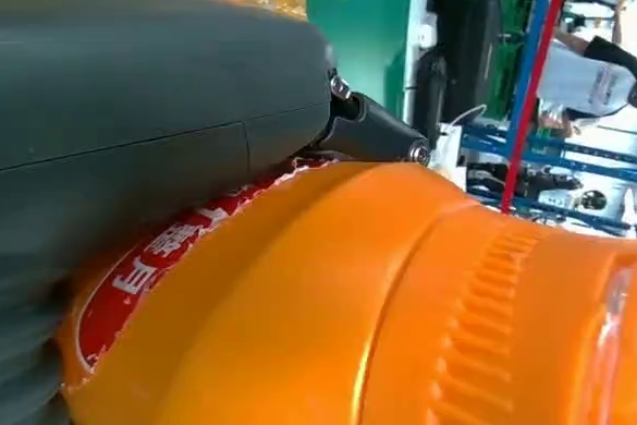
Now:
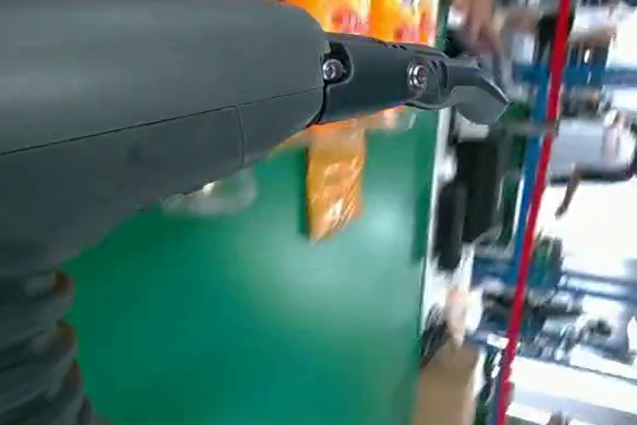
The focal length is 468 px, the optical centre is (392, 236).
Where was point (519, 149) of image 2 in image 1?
[524, 6]
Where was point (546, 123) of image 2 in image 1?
out of view
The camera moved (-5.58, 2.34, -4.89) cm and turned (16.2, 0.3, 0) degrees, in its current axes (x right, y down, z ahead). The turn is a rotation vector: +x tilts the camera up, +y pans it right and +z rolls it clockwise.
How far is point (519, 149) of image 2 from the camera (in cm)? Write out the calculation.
Match in image 1: (524, 6)
Lens distortion: small
With the camera's turn undone = (524, 6) rotated by (-16.2, -0.3, 0) degrees = (510, 154)
Disparity in x = 510 - 519 = -9 px, too small to triangulate
Depth by eye ≈ 233.0 cm
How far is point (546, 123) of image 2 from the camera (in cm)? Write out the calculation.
Match in image 1: out of view, so can't triangulate
Depth by eye ≈ 213.8 cm
